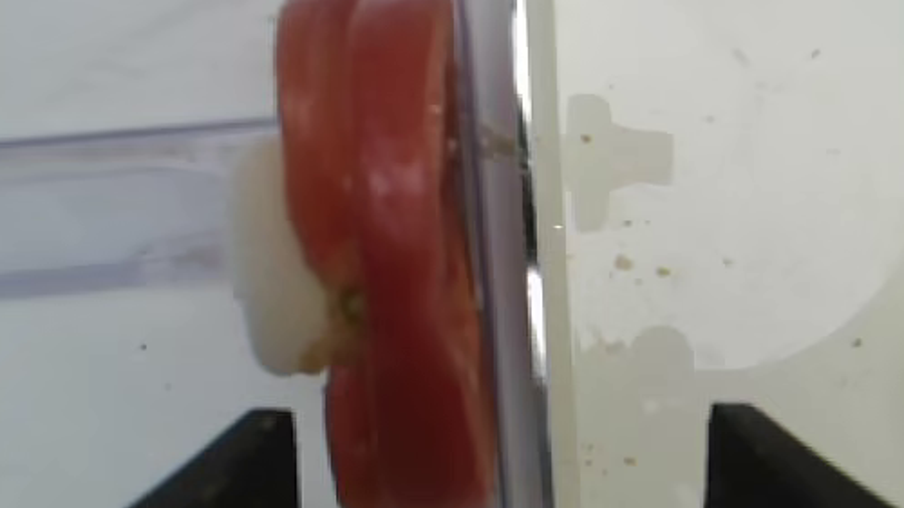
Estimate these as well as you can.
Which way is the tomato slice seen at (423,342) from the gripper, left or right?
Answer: Left.
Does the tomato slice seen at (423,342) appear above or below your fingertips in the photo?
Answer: Above.
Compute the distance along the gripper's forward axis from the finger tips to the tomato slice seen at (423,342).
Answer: 15 mm.
